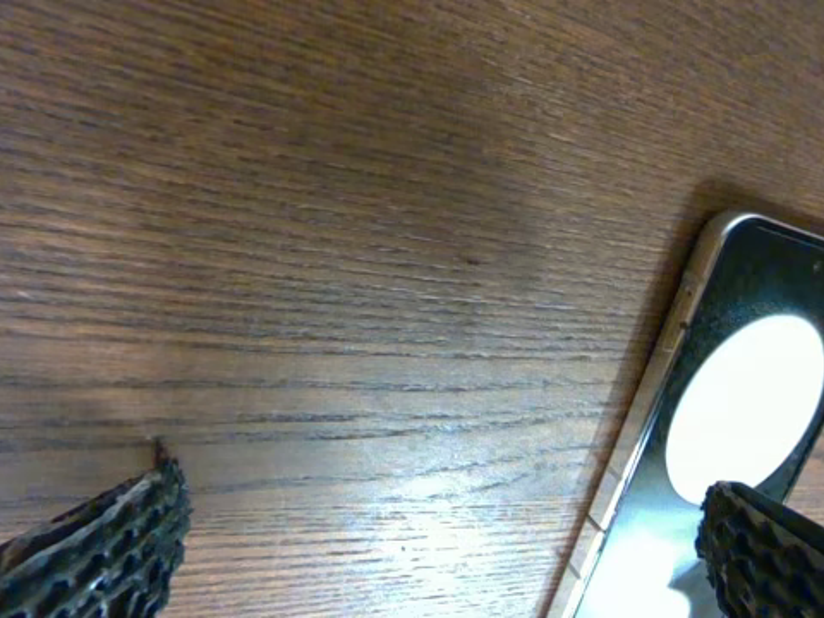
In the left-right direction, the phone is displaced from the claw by 8.0 centimeters to the right.
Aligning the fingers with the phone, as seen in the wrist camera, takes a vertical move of 1.8 centimeters up.
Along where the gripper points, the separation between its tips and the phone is 5.1 centimeters.
